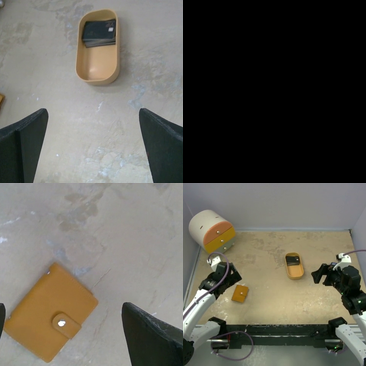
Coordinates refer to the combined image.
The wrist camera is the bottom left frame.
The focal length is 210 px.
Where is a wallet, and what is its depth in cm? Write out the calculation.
Position in the image: (64, 314)
Opposite edges: (24, 346), (78, 282)
Size in pixels = sqrt((78 - 24)^2 + (346 - 282)^2) = 84 px
True size: about 10.4 cm
Distance = focal length * true size / size in pixels = 210 * 10.4 / 84 = 26.0 cm
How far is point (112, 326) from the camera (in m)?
0.30
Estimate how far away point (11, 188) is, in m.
0.25
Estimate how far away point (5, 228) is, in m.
0.26
